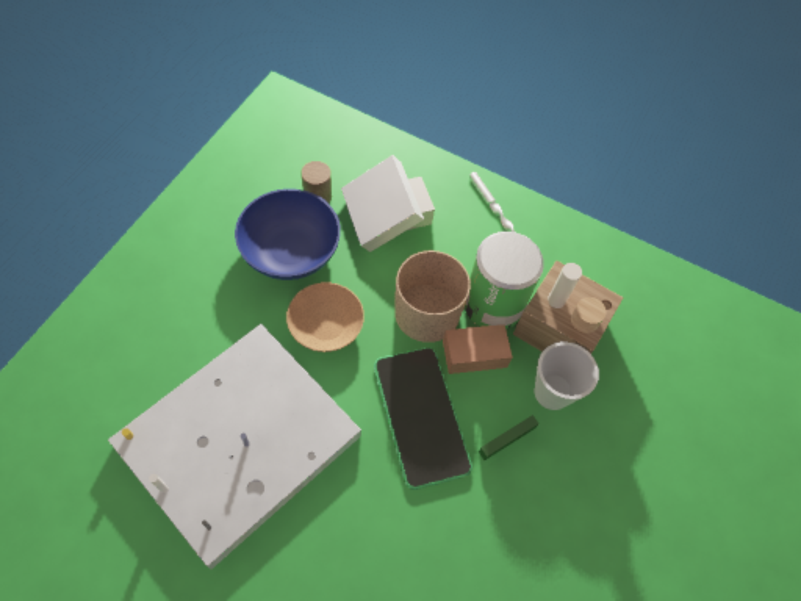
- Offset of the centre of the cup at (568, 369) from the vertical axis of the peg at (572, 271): 88 mm
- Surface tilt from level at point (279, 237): 2°
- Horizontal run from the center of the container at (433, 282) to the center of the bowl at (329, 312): 122 mm
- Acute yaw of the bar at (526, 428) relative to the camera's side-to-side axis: 32°
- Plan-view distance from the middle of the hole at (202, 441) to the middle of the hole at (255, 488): 76 mm
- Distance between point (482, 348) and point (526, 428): 101 mm
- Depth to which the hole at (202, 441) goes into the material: 5 mm
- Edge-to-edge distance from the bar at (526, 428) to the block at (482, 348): 66 mm
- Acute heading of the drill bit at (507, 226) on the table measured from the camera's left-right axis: 62°
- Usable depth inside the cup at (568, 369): 59 mm
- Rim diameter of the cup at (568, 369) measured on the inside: 58 mm
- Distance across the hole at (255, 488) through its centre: 18 mm
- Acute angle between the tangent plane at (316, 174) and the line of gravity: 89°
